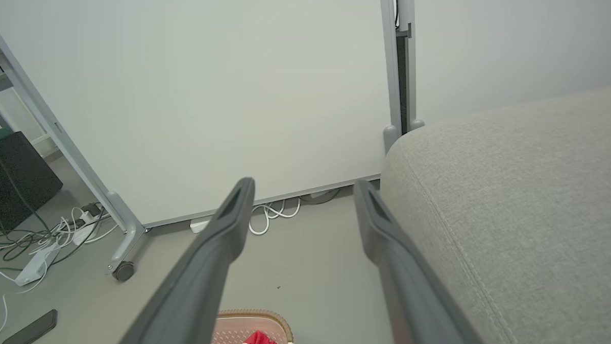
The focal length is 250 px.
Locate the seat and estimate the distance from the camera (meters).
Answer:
[517, 206], 0.241 meters

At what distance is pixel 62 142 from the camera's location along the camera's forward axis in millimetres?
724

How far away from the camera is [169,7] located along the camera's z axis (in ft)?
1.854

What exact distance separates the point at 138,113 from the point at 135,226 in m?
0.437

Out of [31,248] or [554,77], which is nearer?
[554,77]

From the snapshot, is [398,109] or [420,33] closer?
[420,33]

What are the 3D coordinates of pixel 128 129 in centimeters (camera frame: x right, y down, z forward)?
(-52.0, -12.6, 71.9)

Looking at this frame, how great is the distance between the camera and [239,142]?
0.750 m

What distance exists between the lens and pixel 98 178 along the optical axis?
2.661 ft

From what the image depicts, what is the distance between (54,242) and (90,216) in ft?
0.590

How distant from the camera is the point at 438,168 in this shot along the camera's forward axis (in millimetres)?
341

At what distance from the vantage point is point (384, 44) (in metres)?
0.618

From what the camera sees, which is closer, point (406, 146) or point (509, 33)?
point (406, 146)

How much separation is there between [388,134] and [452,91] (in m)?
0.204

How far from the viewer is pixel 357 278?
612mm

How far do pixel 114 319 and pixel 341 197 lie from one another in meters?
0.776

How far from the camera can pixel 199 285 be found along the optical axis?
0.063 meters

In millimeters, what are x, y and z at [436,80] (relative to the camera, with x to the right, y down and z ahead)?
(352, -247, 665)
